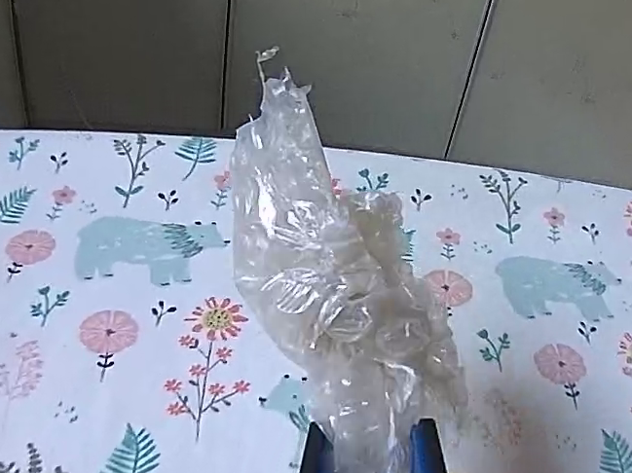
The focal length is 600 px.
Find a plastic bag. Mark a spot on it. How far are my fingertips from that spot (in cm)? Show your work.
Where the fingertips would meet: pixel (373, 447), depth ≈ 13.1 cm
Plastic bag: pixel (321, 272), depth ≈ 12.9 cm
Ahead = object depth - fingertip depth = 12.9 - 13.1 = -0.2 cm
Right of the fingertips ≈ -1.1 cm
Down from the fingertips ≈ -3.9 cm
Total distance = sqrt(ahead^2 + right^2 + down^2) = sqrt((-0.2)^2 + (-1.1)^2 + (-3.9)^2) = 4.1 cm
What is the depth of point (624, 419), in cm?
22.5
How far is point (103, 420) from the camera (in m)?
0.184
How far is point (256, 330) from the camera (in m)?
0.221
